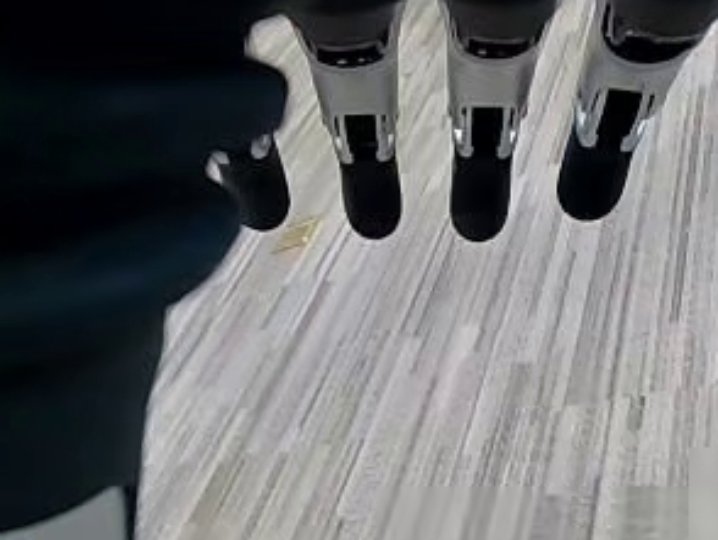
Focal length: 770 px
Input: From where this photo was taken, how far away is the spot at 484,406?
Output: 91.6 centimetres.
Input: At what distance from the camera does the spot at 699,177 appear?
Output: 97.6 centimetres.
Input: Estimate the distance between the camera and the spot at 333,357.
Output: 124.5 centimetres.
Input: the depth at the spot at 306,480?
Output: 104.4 centimetres.
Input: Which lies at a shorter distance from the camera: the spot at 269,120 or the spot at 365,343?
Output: The spot at 269,120.
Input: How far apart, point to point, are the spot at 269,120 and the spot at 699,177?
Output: 101.5 centimetres.
